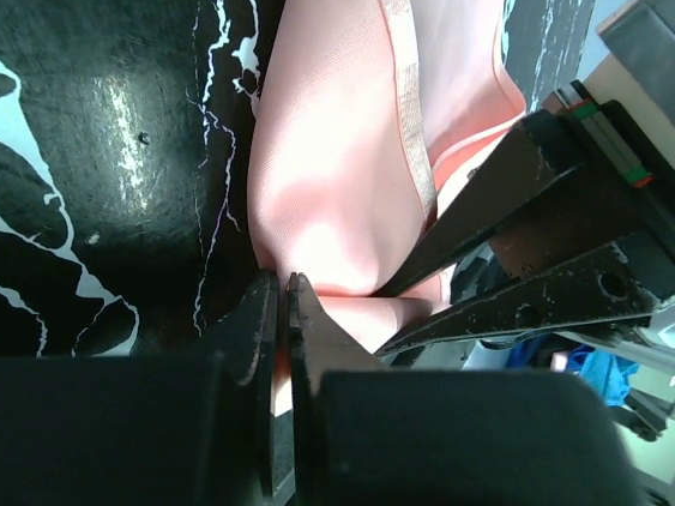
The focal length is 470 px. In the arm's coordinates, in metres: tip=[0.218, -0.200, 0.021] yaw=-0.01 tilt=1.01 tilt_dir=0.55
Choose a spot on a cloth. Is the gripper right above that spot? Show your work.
Cloth: pixel (389, 91)
Going straight down, the gripper lands at: (287, 283)
Error right in the picture ≈ 0.064 m
Error up in the picture ≈ 0.054 m
Picture right, in the arm's axes = (cos(yaw), sin(yaw)) = (cos(-0.01), sin(-0.01)) = (1.000, -0.010)
Picture up, in the arm's axes = (-sin(yaw), cos(yaw)) = (0.010, 1.000)
Move = error right * picture right + error up * picture up = 0.064 * (1.000, -0.010) + 0.054 * (0.010, 1.000) = (0.065, 0.053) m
Goal = tip + move = (0.218, -0.200) + (0.065, 0.053) = (0.283, -0.147) m
Length of the move = sqrt(0.065^2 + 0.053^2) = 0.084 m
Lined up (within 0.02 m)? 0.084 >= 0.02, so no
